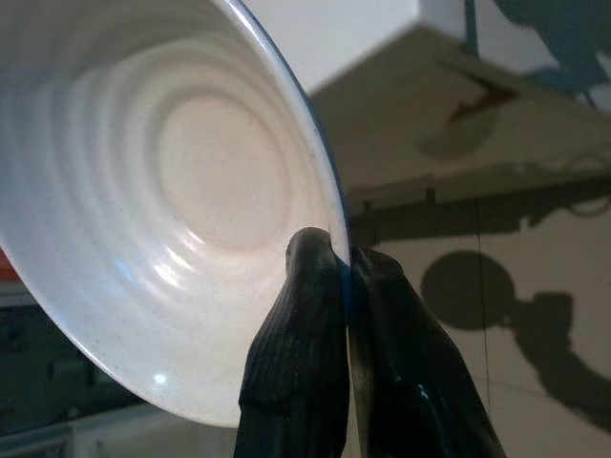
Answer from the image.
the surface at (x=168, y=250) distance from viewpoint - 17.3cm
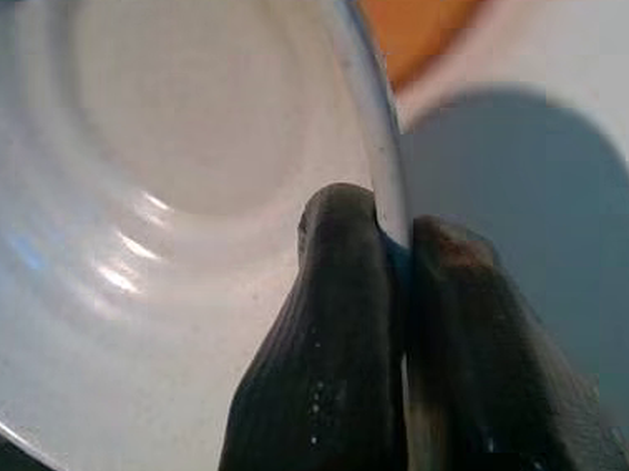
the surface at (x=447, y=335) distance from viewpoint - 7.0cm
